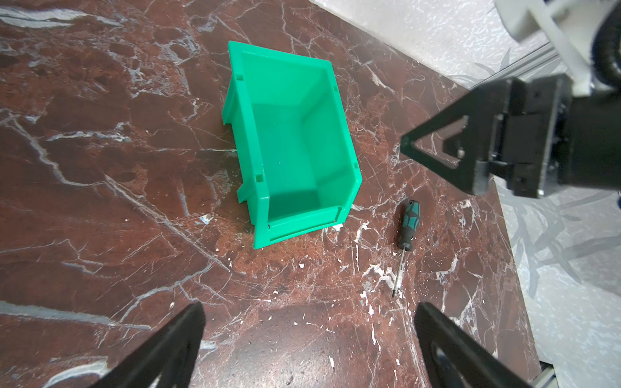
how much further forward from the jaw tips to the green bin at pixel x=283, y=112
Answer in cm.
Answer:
26.2 cm.
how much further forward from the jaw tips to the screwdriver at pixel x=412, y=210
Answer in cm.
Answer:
25.4 cm.
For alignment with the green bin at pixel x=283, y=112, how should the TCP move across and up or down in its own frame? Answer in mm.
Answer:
33 mm to the left; 45 mm up.
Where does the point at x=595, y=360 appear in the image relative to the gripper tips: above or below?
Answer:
Below.
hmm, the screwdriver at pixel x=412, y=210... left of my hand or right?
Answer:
Right.
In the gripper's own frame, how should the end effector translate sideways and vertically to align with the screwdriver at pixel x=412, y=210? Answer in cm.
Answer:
17.9 cm to the right; 10.4 cm down.
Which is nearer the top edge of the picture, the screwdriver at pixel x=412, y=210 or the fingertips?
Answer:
The screwdriver at pixel x=412, y=210.
